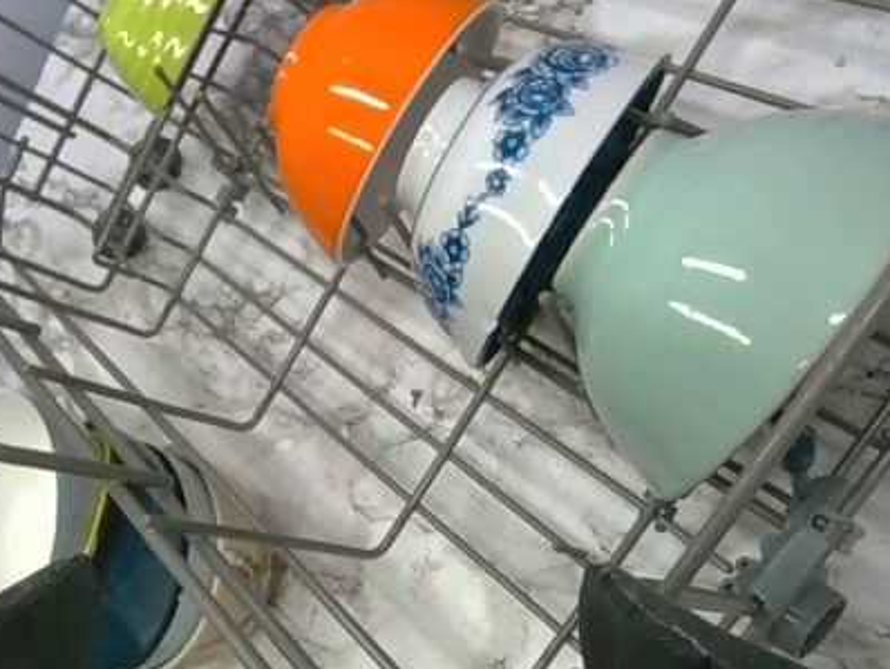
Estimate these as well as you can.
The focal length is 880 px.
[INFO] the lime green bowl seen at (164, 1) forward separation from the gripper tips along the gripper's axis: 38.7 centimetres
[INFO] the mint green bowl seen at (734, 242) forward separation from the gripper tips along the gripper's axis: 9.2 centimetres
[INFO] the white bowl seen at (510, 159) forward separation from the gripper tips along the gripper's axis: 15.1 centimetres
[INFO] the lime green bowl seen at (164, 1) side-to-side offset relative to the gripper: Left by 9.5 centimetres
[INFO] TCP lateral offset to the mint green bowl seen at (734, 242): Right by 9.3 centimetres
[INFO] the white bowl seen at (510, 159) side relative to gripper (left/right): Right
